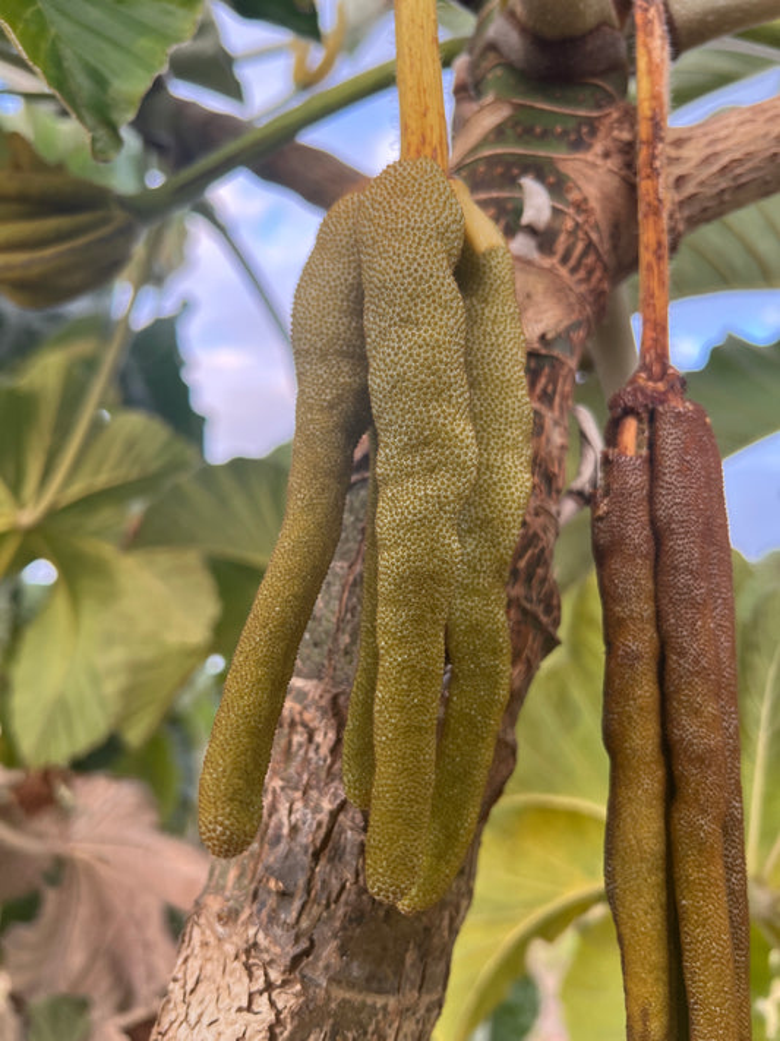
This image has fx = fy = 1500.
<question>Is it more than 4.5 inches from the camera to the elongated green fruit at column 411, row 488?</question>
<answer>Yes.</answer>
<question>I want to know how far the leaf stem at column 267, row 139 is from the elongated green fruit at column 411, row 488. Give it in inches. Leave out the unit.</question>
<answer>6.9</answer>
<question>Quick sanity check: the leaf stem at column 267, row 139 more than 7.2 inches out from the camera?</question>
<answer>Yes.</answer>
